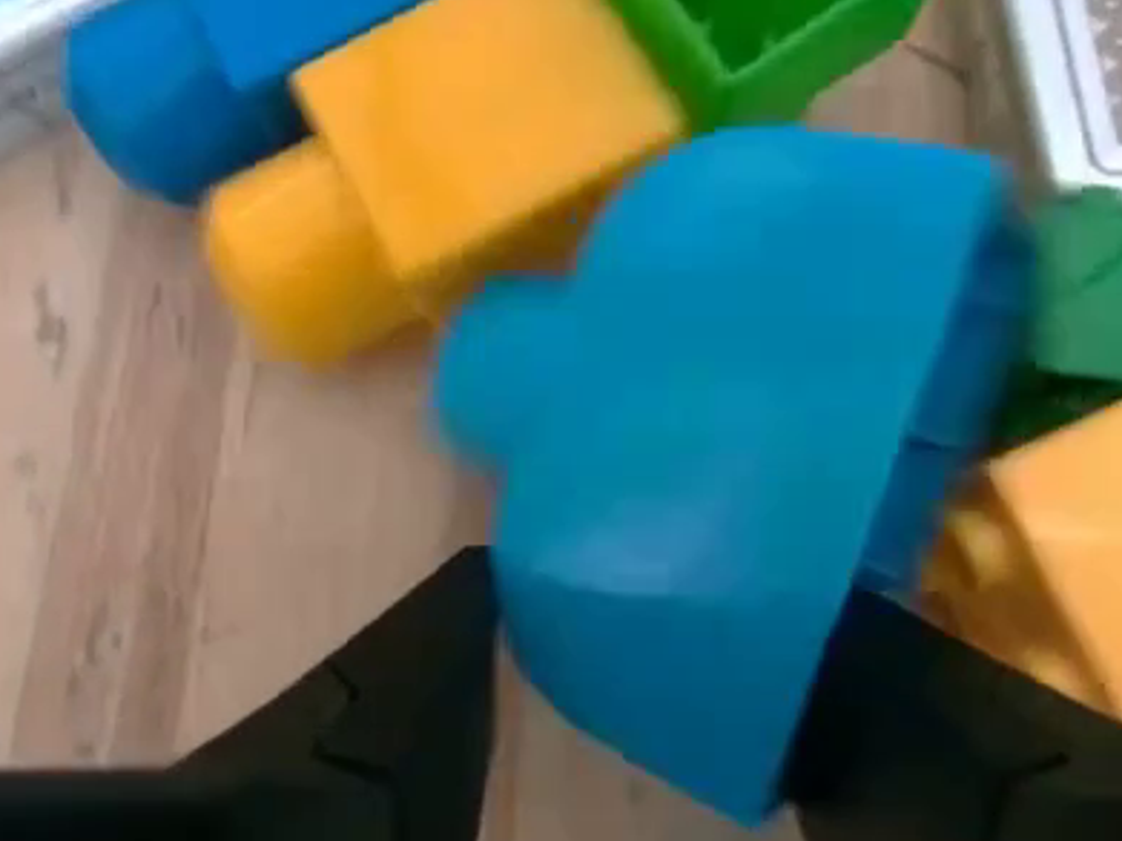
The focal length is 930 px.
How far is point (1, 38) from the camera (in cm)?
12.8
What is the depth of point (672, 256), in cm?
8.3
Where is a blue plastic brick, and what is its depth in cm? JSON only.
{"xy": [718, 400], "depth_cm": 7.9}
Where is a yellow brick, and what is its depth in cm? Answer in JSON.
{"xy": [1094, 575], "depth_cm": 9.2}
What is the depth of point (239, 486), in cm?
13.3
